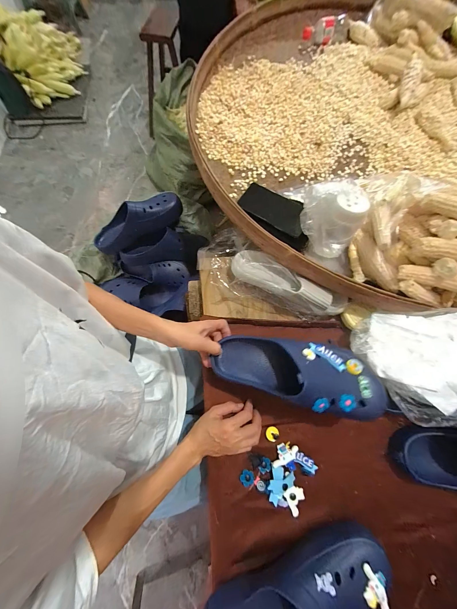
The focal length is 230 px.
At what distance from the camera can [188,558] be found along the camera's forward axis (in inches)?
33.63

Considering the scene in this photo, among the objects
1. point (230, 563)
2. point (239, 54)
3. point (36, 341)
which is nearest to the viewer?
point (36, 341)

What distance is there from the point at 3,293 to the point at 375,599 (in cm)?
60.5

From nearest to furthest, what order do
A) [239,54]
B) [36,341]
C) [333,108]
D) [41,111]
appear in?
[36,341], [333,108], [239,54], [41,111]

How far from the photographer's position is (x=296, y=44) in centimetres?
85.7

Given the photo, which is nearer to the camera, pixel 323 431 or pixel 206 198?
pixel 323 431

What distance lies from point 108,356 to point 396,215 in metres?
0.548

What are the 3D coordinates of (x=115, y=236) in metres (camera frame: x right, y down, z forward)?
(-0.371, -0.224, 0.752)

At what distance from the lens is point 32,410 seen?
7.31 inches

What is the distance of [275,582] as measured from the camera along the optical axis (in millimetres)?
330

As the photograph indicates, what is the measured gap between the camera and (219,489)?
42.3 cm

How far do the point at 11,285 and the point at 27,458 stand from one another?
0.148 m

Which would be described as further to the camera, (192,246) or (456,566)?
(192,246)

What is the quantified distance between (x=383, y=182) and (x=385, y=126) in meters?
0.266

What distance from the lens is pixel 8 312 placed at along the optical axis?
0.195m

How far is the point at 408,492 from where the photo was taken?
42.6 centimetres

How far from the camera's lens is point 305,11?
0.870 metres

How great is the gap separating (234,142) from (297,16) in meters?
0.732

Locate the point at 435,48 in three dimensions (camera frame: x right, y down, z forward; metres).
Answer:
(0.677, -0.836, 0.747)

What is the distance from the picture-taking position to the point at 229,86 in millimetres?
725

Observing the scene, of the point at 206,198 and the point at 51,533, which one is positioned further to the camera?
the point at 206,198

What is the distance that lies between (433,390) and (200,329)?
0.430m

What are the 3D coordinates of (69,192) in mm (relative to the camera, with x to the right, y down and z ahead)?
(-1097, -769, 1571)
